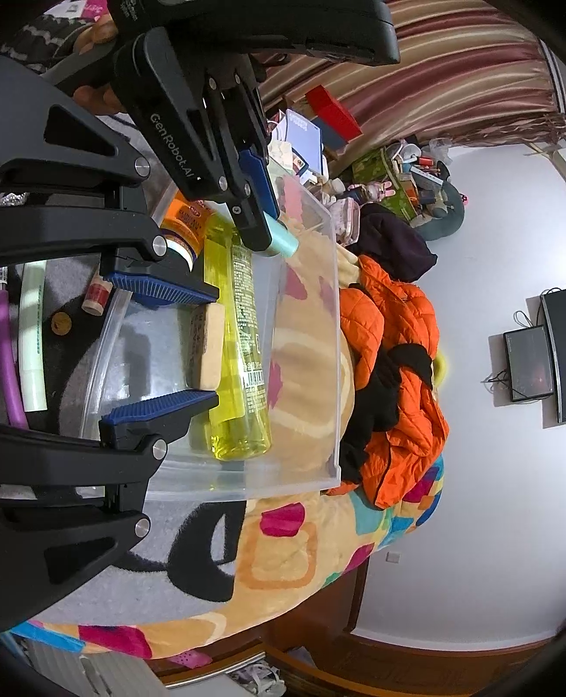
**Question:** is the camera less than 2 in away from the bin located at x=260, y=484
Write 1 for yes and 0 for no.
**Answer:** 0

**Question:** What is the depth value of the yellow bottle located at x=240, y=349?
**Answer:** It's roughly 6.9 in from the lens.

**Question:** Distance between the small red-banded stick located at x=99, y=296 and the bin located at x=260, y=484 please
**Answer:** 5.6 in or so.

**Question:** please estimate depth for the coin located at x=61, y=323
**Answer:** Looks like 4.7 in.

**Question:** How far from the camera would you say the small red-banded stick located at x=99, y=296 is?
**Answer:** The depth is 5.3 in.

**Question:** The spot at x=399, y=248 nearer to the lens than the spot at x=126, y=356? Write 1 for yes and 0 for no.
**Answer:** 0

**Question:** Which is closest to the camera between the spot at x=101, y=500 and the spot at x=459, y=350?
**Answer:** The spot at x=101, y=500 is nearer the lens.

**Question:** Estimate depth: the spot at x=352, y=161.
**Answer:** I'd say 62.9 in.

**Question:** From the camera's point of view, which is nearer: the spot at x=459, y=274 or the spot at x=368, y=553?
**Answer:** Pretty sure it's the spot at x=368, y=553.

